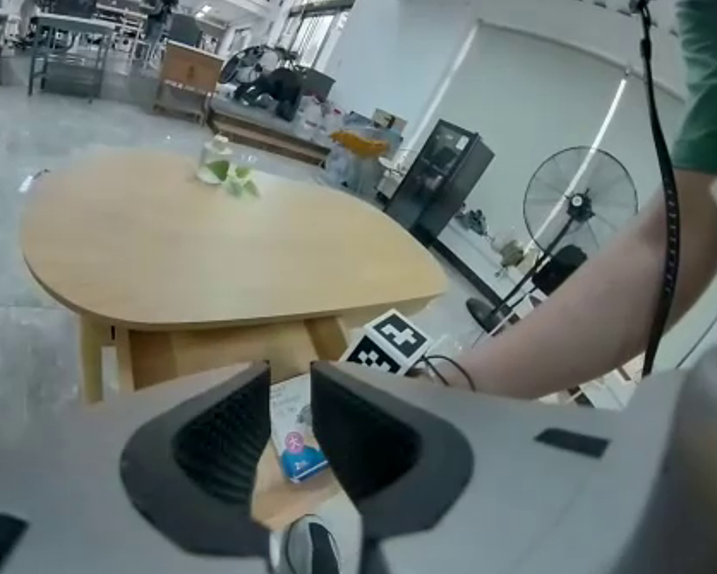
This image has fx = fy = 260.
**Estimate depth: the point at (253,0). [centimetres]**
355.1

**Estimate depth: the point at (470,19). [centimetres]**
206.7

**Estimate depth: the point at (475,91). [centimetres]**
246.3

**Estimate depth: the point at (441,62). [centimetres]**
243.6

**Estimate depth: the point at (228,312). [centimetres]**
28.6

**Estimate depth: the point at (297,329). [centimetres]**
48.2

